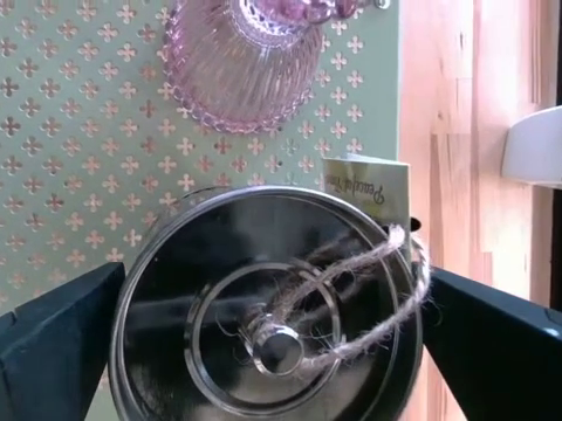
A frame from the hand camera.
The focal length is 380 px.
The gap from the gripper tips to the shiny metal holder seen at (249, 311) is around 2.2 centimetres.
